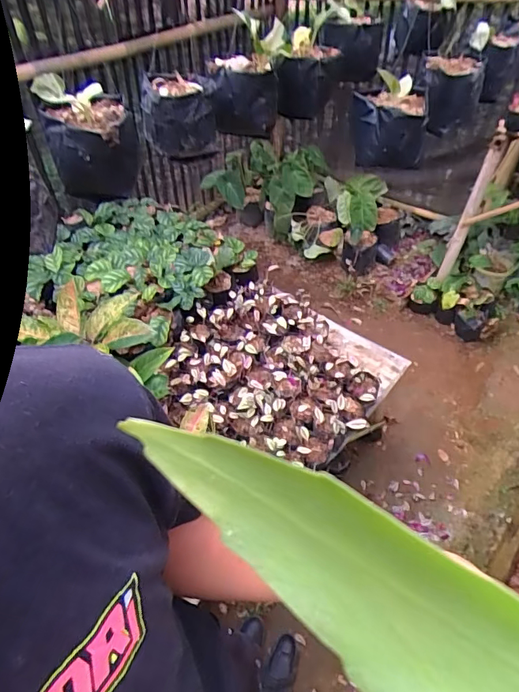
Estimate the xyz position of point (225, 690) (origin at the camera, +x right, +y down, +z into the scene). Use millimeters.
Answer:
(-32, 326, 438)

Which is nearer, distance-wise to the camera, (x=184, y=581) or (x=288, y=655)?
(x=184, y=581)

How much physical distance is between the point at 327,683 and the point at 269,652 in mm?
229

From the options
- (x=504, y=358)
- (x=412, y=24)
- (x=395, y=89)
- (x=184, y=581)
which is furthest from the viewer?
(x=504, y=358)

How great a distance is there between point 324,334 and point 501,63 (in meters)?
1.036

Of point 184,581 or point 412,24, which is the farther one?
point 412,24

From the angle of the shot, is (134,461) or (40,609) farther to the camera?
(134,461)

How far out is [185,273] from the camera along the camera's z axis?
2014mm

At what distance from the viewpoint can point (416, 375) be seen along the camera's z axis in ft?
8.513

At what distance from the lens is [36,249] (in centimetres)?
77.2

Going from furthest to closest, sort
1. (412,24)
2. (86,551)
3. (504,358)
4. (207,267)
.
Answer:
1. (504,358)
2. (207,267)
3. (412,24)
4. (86,551)

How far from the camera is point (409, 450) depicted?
2248 mm

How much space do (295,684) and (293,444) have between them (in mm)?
882

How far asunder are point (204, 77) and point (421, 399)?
2.000 metres

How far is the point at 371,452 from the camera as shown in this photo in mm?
2237

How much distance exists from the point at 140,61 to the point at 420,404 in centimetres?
235.5

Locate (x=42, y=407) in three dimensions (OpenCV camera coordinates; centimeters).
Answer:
(-10.4, 2.9, 22.1)

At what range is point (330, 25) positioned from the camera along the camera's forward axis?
1.156 metres

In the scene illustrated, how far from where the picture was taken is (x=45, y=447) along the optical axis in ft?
0.719

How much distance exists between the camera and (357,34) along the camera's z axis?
1.135 metres

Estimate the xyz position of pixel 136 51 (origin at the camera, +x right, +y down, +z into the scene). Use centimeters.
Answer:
(-65.4, -156.3, 245.4)

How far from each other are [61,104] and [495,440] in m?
2.160

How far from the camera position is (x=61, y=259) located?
202.4cm
